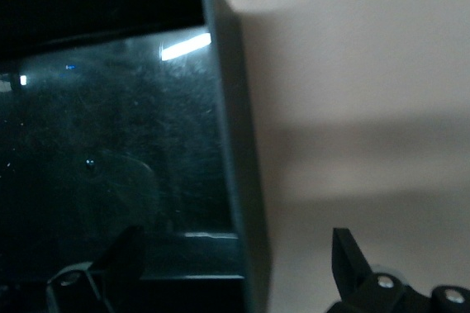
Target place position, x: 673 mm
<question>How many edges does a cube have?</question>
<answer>12 edges</answer>
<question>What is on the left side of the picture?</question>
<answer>It is a large dark object with a glossy, reflective surface and a raised edge.</answer>
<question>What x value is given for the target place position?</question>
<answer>673 mm</answer>
<question>Fingertips to the black box at x=121, y=151: how far? In centimeters, please. Use a full sentence.</question>
<answer>The distance separating the black box at x=121, y=151 from the fingertips is 15.5 centimeters.</answer>
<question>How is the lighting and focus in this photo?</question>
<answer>The photo is dim and somewhat blurry, with a bright reflection on the dark surface.</answer>
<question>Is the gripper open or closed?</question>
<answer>Open</answer>
